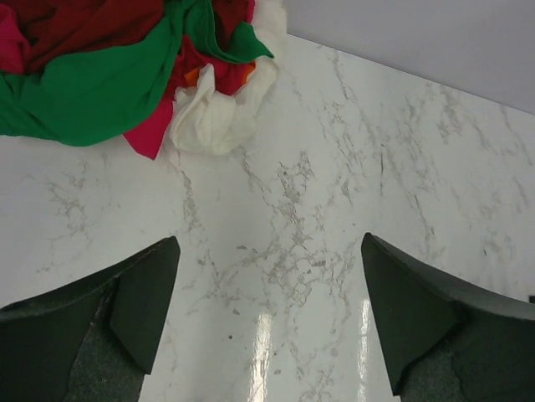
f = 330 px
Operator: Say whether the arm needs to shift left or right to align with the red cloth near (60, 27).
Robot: With the gripper as reference, the red cloth near (60, 27) sits to the left.
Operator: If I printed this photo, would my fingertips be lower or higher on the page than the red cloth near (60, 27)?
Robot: In the photo, the fingertips appear lower than the red cloth near (60, 27).
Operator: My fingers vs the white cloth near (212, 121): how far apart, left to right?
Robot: Compared with the fingertips, the white cloth near (212, 121) sits off to the side by 68mm left.
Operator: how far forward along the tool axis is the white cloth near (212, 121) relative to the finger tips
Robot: The axial distance from the jaws to the white cloth near (212, 121) is 240mm.
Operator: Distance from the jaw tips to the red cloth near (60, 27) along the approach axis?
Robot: The remaining forward travel before the fingers are even with the red cloth near (60, 27) is 242mm.
